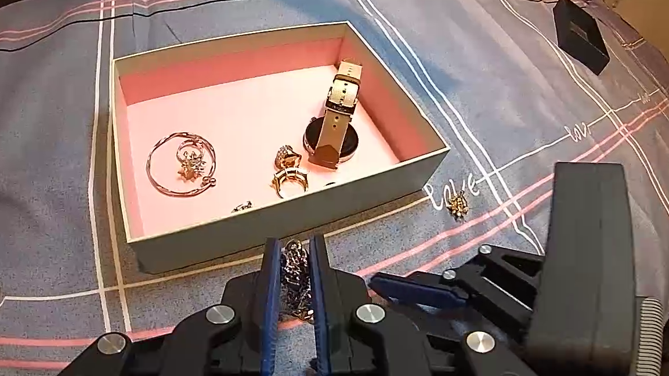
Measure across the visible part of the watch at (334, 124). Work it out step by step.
True size ≈ 7.6 cm
Endpoints: (322, 165), (353, 63)
Size in the image = sqrt((353 - 322)^2 + (165 - 63)^2) = 107 px
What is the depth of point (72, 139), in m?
0.241
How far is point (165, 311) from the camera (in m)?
0.181
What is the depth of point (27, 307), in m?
0.159
